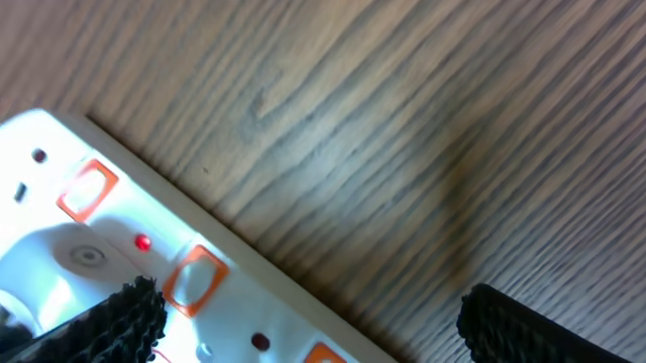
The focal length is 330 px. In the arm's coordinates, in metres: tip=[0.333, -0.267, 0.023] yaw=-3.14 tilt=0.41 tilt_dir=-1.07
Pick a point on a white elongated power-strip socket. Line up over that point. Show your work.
White elongated power-strip socket: pixel (258, 303)
Where the gripper would land: (336, 265)
Error right in the picture: about -0.023 m
Error up in the picture: about -0.008 m
Picture right, in the arm's axes = (cos(yaw), sin(yaw)) = (cos(-3.14), sin(-3.14)) = (-1.000, -0.002)
Picture up, in the arm's axes = (-sin(yaw), cos(yaw)) = (0.002, -1.000)
Move = error right * picture right + error up * picture up = -0.023 * (-1.000, -0.002) + (-0.008) * (0.002, -1.000) = (0.023, 0.008) m
New position = tip + move = (0.333, -0.267) + (0.023, 0.008) = (0.356, -0.259) m
Length of the move = sqrt(0.023^2 + 0.008^2) = 0.024 m
Lined up before moving (within 0.02 m)? 0.024 >= 0.02, so no
